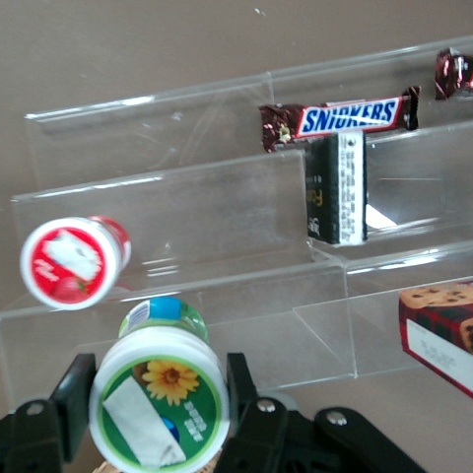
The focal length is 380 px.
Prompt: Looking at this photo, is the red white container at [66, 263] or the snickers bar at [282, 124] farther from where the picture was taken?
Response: the snickers bar

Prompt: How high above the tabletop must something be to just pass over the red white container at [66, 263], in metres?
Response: about 0.172m

